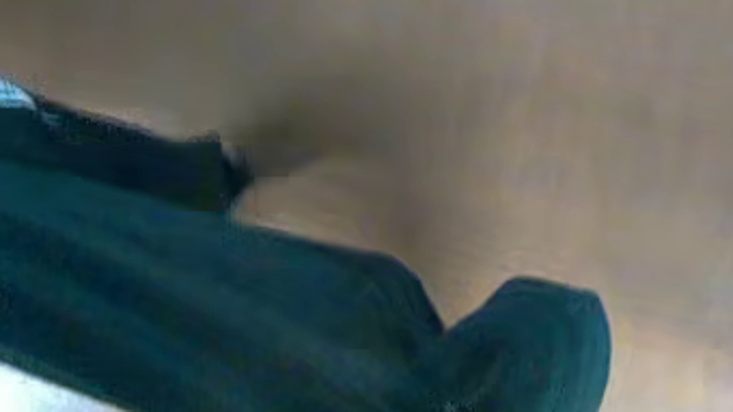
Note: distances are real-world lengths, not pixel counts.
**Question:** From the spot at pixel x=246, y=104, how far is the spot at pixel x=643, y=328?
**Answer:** Around 351 millimeters, point to point.

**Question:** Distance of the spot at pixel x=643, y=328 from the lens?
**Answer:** Its depth is about 471 millimeters.

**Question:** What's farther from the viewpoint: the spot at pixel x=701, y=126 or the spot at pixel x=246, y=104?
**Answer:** Farther: the spot at pixel x=246, y=104

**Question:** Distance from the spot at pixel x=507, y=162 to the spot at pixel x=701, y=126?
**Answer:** Roughly 143 millimeters in a straight line.

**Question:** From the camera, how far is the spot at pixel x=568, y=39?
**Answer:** It's roughly 528 millimeters from the lens.

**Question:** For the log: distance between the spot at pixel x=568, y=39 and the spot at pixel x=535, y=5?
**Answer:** Roughly 39 millimeters in a straight line.

